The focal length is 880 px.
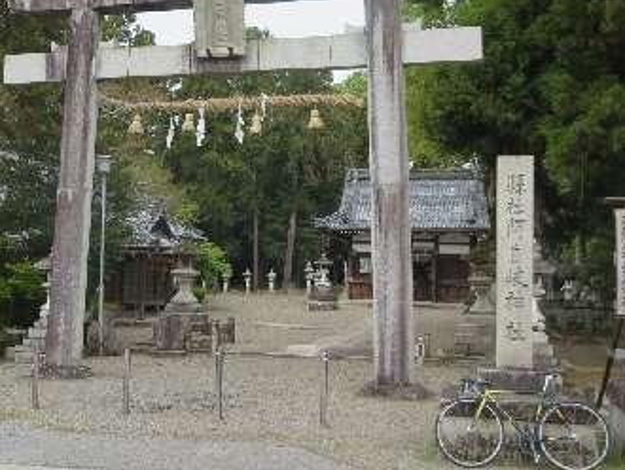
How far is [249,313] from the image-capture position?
122 feet

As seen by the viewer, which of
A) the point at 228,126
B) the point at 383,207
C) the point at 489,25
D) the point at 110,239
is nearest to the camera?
the point at 383,207

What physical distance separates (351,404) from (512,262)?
339 cm

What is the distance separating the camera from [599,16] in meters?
18.6

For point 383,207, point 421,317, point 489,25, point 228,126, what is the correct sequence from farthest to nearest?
1. point 228,126
2. point 421,317
3. point 489,25
4. point 383,207

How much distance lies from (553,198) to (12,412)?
51.9 ft

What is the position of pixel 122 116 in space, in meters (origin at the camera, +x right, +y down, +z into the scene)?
(-5.21, -3.24, 23.68)

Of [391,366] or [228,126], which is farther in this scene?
[228,126]

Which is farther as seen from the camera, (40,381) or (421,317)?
(421,317)

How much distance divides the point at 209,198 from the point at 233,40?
40933mm

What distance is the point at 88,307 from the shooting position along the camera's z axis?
2735 cm

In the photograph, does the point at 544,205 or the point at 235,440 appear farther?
the point at 544,205

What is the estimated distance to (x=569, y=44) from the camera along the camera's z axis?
1896cm

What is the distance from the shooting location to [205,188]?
55389mm

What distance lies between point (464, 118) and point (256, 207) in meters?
36.1

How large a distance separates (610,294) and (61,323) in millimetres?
18021

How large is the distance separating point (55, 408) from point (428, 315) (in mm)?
24003

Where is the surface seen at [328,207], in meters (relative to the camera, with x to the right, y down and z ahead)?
(1.03, -1.83, 58.54)

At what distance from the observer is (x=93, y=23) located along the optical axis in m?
15.2

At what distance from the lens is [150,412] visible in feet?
38.8

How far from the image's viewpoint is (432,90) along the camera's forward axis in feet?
69.4

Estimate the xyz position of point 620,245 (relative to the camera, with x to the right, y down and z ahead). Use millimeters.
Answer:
(3071, 102, 9082)

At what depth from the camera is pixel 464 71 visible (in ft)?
67.4
